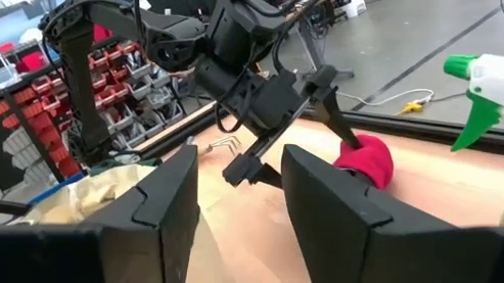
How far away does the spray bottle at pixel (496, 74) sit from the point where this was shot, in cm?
18.4 cm
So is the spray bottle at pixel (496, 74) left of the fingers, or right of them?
Right
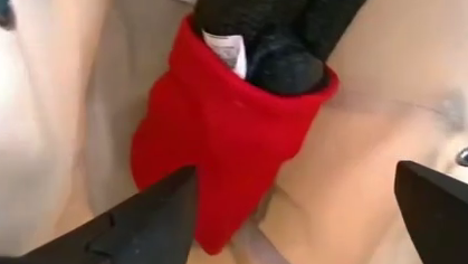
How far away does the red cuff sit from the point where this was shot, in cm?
11.9 cm
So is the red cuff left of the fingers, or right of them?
Left
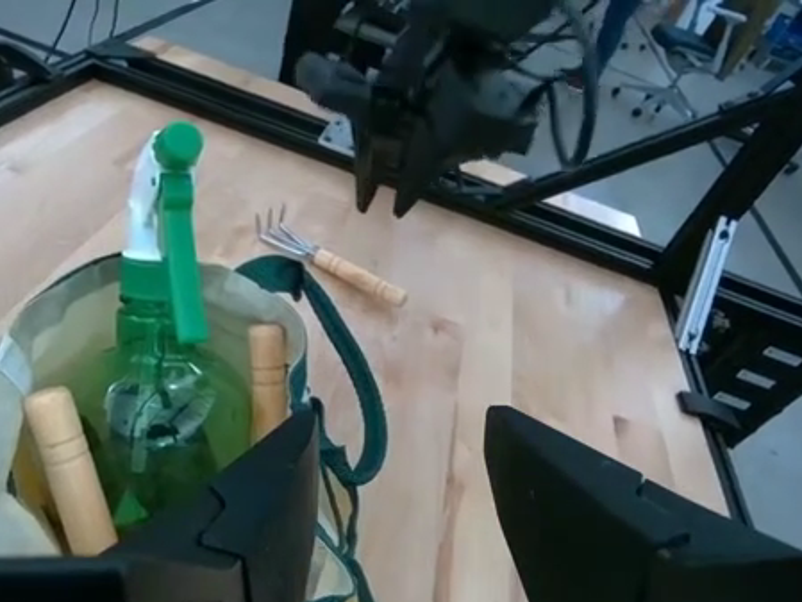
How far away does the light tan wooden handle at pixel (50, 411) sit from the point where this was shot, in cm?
21.9 cm
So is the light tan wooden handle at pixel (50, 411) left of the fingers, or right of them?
Left
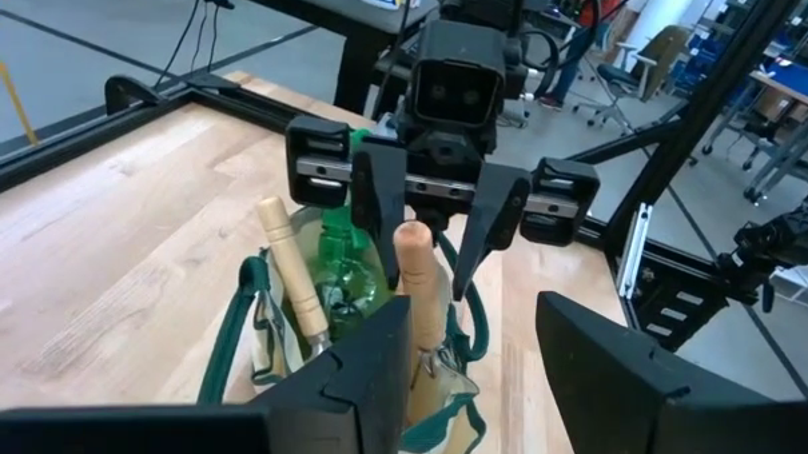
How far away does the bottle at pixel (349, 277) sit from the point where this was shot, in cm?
31.2 cm
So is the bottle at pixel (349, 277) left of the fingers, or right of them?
Left
